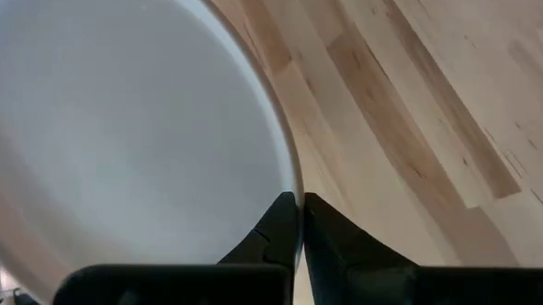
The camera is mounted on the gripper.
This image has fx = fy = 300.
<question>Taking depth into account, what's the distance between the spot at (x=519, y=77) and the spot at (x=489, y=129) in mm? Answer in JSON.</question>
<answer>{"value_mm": 48}</answer>
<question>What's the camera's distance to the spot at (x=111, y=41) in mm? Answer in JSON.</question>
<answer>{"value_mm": 125}</answer>
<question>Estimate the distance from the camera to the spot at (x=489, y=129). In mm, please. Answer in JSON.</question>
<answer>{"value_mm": 261}</answer>
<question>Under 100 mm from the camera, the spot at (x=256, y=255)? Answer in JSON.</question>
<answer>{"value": true}</answer>
